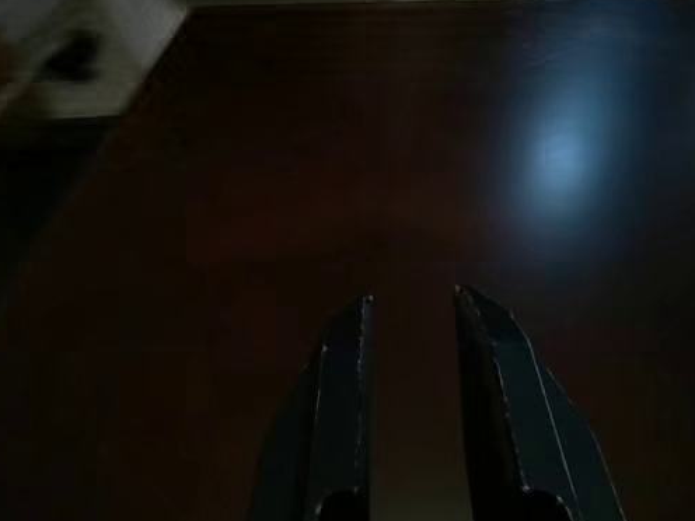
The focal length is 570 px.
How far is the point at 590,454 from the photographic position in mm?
71

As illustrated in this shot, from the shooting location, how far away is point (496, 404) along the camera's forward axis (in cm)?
7.7

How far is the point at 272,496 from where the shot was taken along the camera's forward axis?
69mm

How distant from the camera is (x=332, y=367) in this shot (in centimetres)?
8.4

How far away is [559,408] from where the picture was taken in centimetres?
7.6

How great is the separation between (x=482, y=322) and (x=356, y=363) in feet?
0.070

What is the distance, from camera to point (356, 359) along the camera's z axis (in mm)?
85

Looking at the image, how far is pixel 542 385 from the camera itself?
0.078 meters

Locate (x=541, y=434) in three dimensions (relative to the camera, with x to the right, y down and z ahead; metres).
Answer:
(0.024, 0.022, 0.072)

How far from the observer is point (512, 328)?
0.290 feet

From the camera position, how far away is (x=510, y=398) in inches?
2.97

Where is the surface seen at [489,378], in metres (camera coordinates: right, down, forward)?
(0.020, 0.017, 0.080)

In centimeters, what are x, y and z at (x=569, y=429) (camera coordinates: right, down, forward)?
(2.9, 2.2, 7.4)
